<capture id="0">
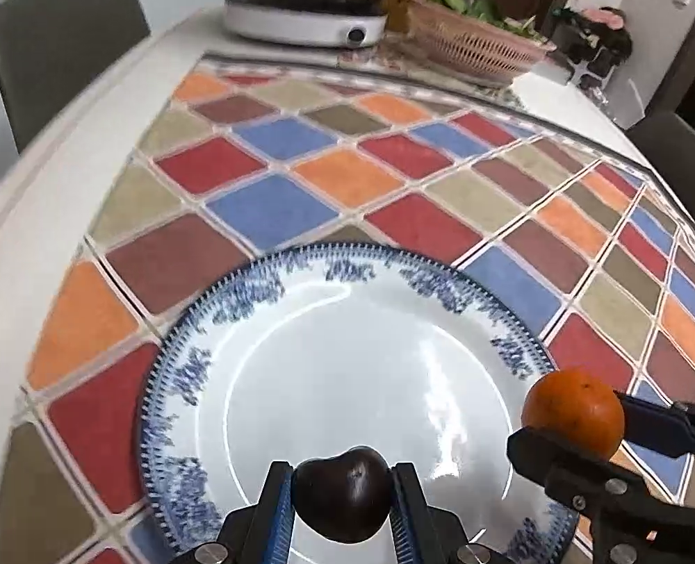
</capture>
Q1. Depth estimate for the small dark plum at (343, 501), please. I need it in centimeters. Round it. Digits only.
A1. 10

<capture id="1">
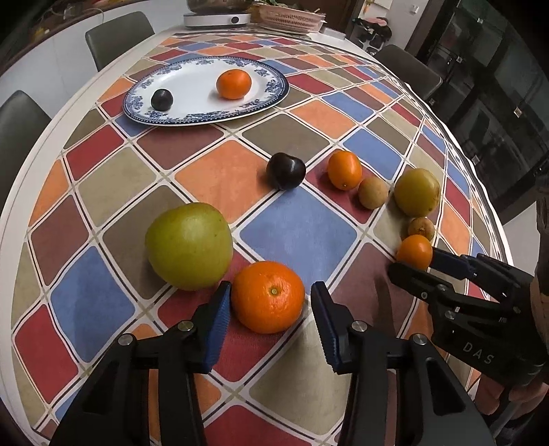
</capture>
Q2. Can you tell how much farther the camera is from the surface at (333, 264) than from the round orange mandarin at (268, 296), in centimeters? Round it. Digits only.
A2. 5

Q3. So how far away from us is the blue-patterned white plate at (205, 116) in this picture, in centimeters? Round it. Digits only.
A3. 17

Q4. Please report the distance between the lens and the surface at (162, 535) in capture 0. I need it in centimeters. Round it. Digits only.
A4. 13

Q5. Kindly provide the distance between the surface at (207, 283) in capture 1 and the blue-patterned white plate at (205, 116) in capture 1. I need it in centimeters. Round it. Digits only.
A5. 16

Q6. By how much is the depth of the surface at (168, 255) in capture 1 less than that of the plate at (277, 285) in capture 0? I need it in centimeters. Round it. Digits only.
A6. 14

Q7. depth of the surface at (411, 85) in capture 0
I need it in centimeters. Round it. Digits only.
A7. 51

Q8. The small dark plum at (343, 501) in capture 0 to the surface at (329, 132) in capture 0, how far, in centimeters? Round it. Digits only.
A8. 34

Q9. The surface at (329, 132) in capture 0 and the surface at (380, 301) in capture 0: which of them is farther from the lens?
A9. surface at (329, 132) in capture 0

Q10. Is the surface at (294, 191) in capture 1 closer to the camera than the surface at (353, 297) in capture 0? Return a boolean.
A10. true

